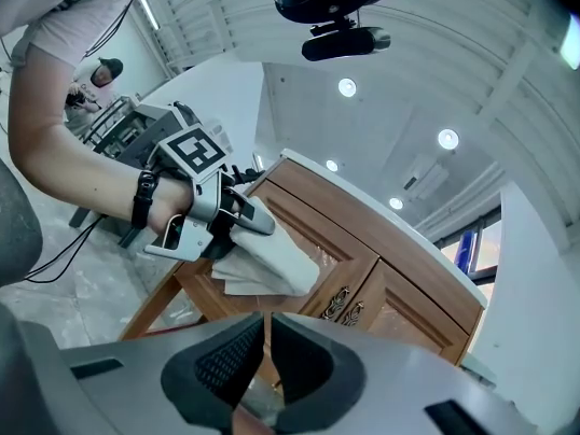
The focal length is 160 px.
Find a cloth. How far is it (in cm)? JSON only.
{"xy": [265, 264], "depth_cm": 24.4}
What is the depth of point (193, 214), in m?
0.17
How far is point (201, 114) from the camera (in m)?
2.85
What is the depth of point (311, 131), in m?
6.51
